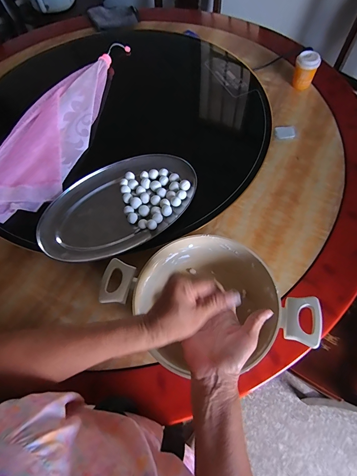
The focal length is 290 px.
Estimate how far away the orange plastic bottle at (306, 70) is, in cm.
77.4
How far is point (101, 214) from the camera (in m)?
0.57
